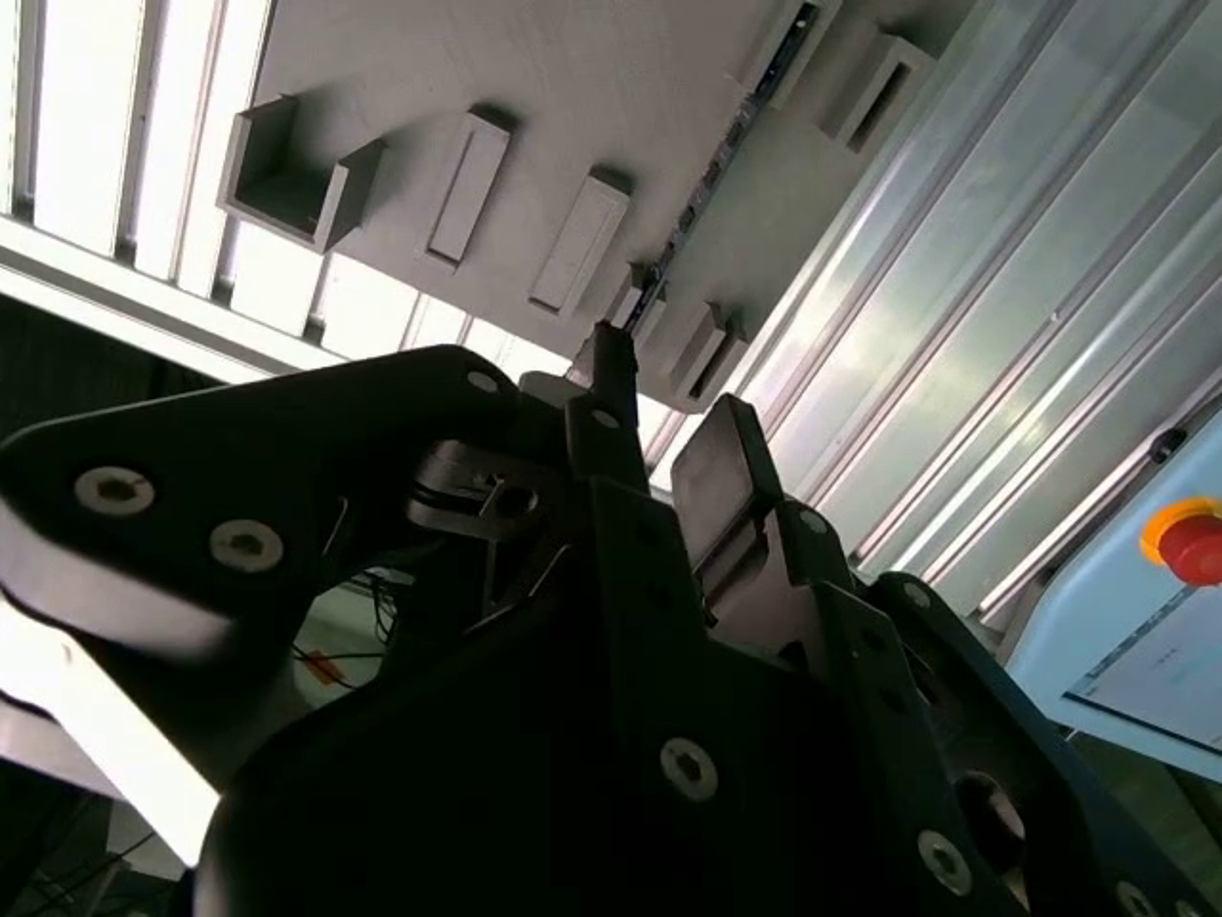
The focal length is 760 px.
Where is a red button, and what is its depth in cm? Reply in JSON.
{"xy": [1190, 545], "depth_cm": 30.7}
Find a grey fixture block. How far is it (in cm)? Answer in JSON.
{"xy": [600, 205], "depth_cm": 27.5}
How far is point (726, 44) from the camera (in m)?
0.255
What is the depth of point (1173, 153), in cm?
27.2
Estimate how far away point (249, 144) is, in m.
0.246
